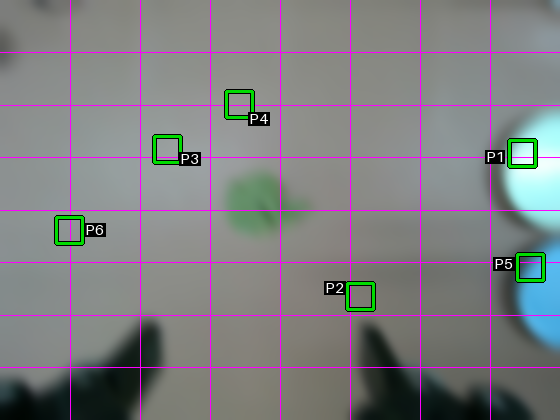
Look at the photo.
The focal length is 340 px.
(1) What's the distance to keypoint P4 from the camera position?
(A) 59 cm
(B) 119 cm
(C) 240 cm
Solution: A
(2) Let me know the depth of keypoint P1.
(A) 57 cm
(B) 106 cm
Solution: A
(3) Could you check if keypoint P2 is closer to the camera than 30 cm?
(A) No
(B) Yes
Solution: A
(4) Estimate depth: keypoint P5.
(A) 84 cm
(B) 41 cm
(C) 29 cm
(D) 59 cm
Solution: D
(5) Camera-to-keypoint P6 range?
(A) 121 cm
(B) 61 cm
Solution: B
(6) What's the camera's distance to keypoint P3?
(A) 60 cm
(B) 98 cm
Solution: A
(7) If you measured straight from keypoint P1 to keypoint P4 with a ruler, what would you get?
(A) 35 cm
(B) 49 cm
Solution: B
